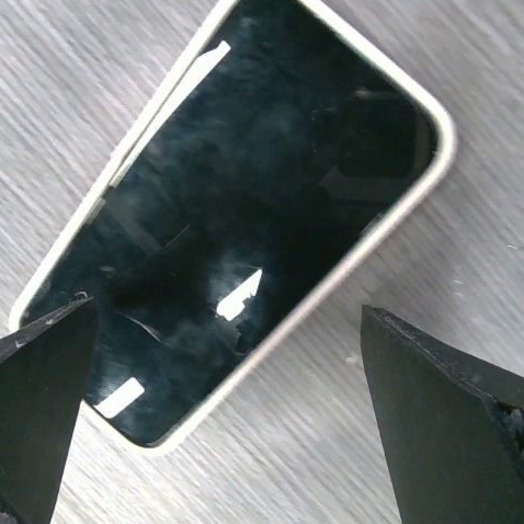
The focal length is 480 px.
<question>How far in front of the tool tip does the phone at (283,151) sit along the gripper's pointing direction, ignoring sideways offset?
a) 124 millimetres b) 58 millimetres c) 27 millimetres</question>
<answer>c) 27 millimetres</answer>
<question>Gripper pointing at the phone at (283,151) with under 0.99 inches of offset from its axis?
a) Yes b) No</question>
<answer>b) No</answer>
